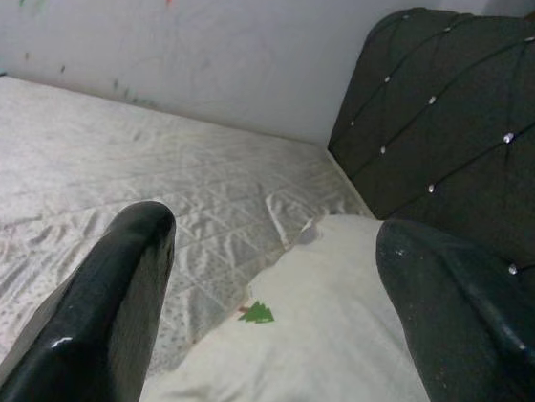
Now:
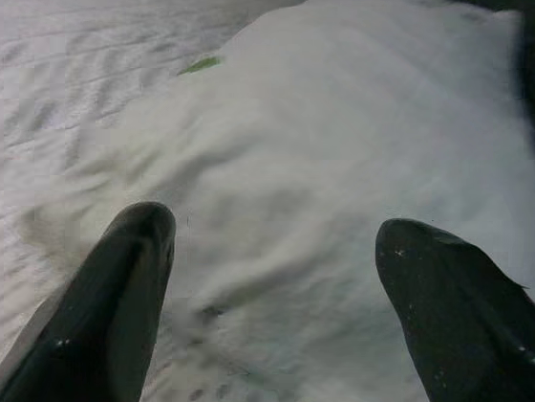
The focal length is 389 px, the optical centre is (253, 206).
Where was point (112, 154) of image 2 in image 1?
[202, 385]
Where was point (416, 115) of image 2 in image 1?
[402, 391]
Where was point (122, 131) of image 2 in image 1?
[208, 366]
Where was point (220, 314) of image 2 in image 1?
out of view
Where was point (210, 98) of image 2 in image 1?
[273, 356]
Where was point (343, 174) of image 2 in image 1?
out of view
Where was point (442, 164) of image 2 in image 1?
out of view
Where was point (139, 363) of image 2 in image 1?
on the gripper
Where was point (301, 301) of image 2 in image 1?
out of view
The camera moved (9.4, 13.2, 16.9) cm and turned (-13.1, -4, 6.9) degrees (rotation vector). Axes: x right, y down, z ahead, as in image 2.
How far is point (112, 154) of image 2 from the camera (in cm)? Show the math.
Match in image 1: (202, 385)
Lens distortion: small
With the camera's turn undone = (202, 385) rotated by (13.1, 4, -6.9) degrees = (247, 288)
Parallax in x = 247 - 112 = 135 px
Pixels from centre = 247 - 253 = -6 px
Depth = (focal length × move right - pixels from centre × move ahead) / parallax = (389 × 9.4 - (-6) × 16.9) / 135 = (3656.6 - (-101.4)) / 135 = 3758 / 135 = 27.8 cm
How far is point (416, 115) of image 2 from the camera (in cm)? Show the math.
Match in image 1: (402, 391)
Lens distortion: small
With the camera's turn undone = (402, 391) rotated by (13.1, 4, -6.9) degrees = (437, 276)
Parallax in y = 276 - 115 = 161 px
Pixels from centre = 276 - 206 = 70 px
Depth = (focal length × move down - pixels from centre × move ahead) / parallax = (389 × 13.2 - 70 × 16.9) / 161 = (5134.8 - 1183) / 161 = 3951.8 / 161 = 24.5 cm
